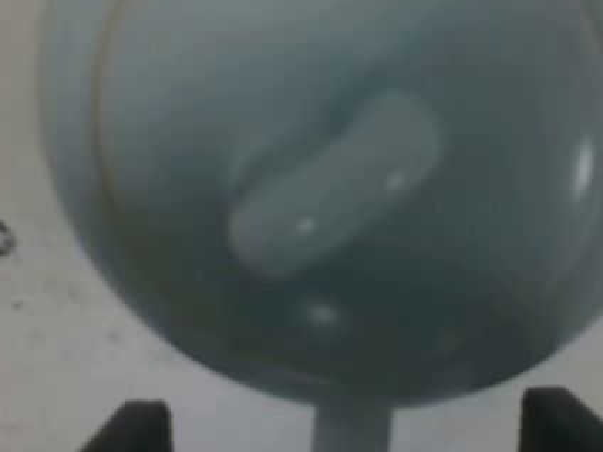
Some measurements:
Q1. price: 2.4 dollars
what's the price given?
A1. 2.4 dollars

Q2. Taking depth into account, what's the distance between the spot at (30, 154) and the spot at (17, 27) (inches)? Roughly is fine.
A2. 1 inch

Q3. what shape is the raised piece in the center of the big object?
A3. it's an elongated bar with rounded ends, like a capsule.

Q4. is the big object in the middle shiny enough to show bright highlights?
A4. yes, it does

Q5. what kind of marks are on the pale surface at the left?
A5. dark specks and smudges

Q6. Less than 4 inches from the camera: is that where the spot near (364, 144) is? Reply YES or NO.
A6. NO

